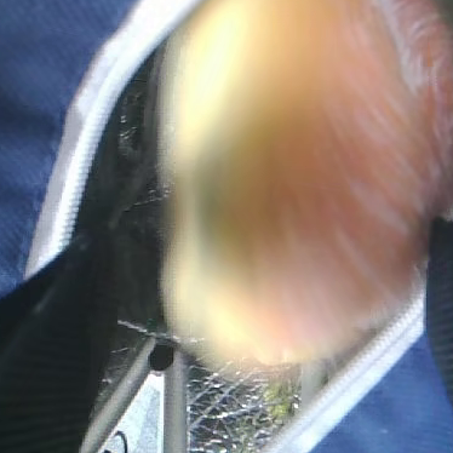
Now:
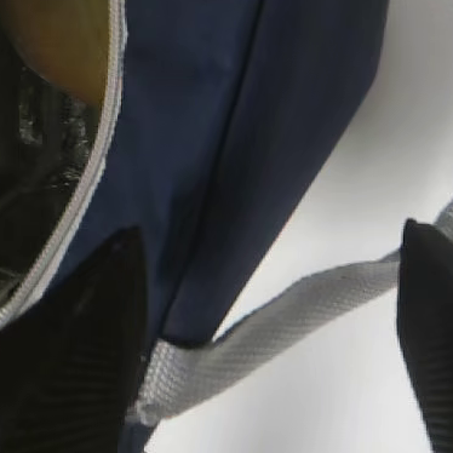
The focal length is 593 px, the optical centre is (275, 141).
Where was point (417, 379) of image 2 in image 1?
on the gripper
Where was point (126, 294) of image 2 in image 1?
on the gripper
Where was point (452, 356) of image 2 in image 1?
on the gripper
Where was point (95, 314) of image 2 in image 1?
on the gripper
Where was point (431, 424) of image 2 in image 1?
on the gripper
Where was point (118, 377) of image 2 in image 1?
on the gripper
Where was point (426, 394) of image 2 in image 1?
on the gripper
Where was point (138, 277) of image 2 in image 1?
on the gripper
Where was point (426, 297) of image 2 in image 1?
on the gripper
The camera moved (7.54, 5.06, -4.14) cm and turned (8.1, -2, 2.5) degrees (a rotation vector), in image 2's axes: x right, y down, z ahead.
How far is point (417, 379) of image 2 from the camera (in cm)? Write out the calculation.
In image 1: it moves with the camera, so can't triangulate
Depth by eye ≈ 10.6 cm
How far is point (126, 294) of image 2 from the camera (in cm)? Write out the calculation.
In image 1: it moves with the camera, so can't triangulate
Depth by eye ≈ 10.3 cm
